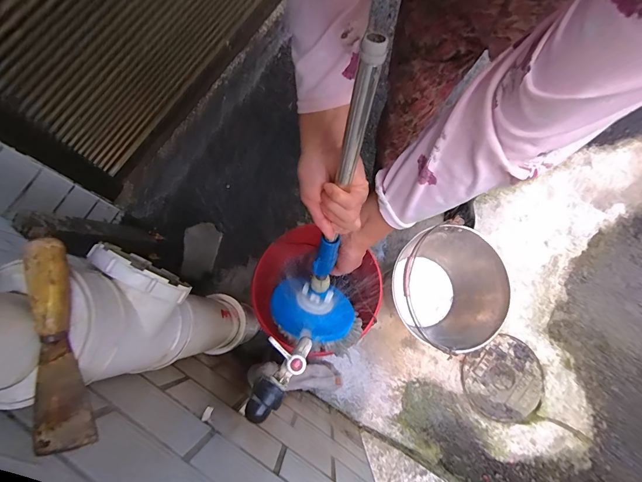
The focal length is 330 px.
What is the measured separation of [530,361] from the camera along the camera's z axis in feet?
3.76

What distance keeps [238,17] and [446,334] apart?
1.38 m

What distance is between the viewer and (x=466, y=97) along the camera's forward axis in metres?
0.31

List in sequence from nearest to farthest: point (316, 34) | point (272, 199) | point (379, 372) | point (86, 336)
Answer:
point (86, 336) → point (316, 34) → point (379, 372) → point (272, 199)

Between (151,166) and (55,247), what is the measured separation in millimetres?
1083

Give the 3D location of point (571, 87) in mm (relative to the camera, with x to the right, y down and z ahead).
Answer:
(166, -102, 217)

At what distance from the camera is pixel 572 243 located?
1.25 metres

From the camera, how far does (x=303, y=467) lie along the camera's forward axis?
536mm

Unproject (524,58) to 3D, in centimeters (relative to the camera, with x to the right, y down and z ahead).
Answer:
(15.8, -14.2, 25.4)

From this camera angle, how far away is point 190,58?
45.69 inches

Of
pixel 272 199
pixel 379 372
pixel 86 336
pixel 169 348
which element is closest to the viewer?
pixel 86 336

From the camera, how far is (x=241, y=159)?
1.24 meters

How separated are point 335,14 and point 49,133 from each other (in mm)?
943

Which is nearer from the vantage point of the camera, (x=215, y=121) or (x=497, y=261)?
(x=497, y=261)

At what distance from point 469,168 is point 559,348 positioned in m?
1.17

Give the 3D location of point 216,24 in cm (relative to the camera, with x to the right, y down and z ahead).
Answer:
(-37.7, -78.3, 118.2)

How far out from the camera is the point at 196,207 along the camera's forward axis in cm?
118.5

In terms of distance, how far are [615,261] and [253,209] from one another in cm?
139.8

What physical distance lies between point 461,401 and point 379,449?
1.060ft

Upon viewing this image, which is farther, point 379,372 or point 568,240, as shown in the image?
point 568,240

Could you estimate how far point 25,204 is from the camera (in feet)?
2.65

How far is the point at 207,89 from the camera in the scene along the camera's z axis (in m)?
1.27

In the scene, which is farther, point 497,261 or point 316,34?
point 497,261
